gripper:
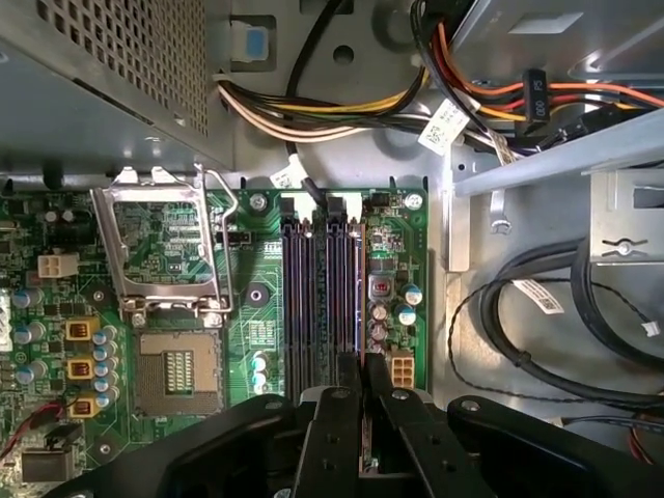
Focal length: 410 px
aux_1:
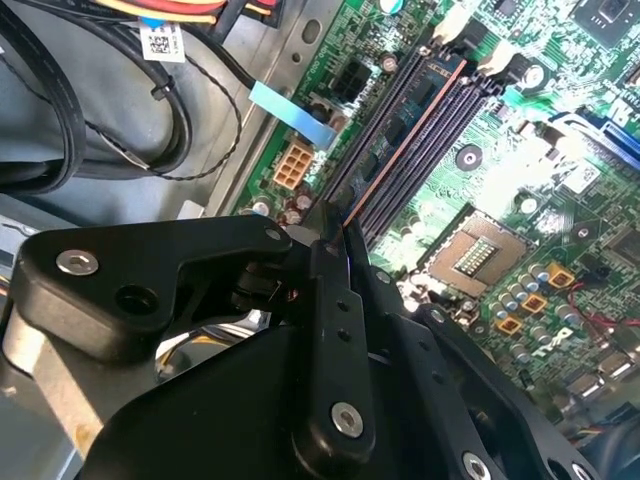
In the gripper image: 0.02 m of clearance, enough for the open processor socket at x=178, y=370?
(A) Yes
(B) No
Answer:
B
